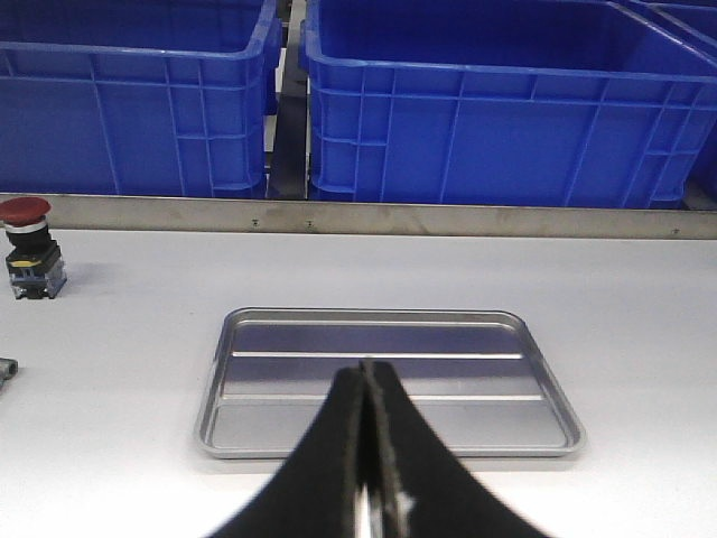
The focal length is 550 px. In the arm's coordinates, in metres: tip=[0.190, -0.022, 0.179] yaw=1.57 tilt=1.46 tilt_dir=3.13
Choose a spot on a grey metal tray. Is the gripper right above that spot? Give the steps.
Grey metal tray: pixel (471, 387)
Spot straight below the gripper: below the picture
Gap right in the picture ≈ 0.078 m
Gap up in the picture ≈ 0.210 m
Picture right, in the arm's axes = (cos(yaw), sin(yaw)) = (cos(1.57), sin(1.57)) = (0.001, 1.000)
Picture up, in the arm's axes = (-sin(yaw), cos(yaw)) = (-1.000, 0.001)
Move = gap right × picture right + gap up × picture up = 0.078 × (0.001, 1.000) + 0.210 × (-1.000, 0.001) = (-0.210, 0.078) m
New position = tip + move = (0.190, -0.022) + (-0.210, 0.078) = (-0.020, 0.056) m
Distance to move = √((-0.210)² + 0.078²) = 0.224 m
Lined up (within 0.02 m)? 0.224 ≥ 0.02, so no
